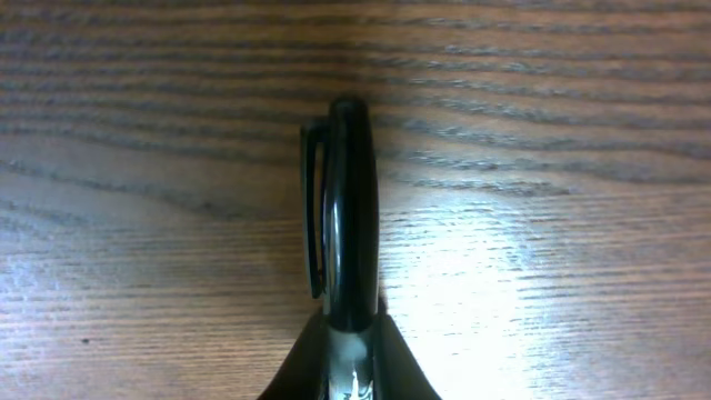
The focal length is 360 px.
Looking through the camera, the spot at pixel column 33, row 263 is about 8.6 cm away.
The range from the camera to the spot at pixel column 409, row 222 is 8.6 cm.
The distance between the lens and the spot at pixel column 18, row 378 is 9.9 cm.
The spot at pixel column 231, row 237 sits 8.5 cm from the camera.
Looking through the camera, the spot at pixel column 306, row 245 is about 8.5 cm away.
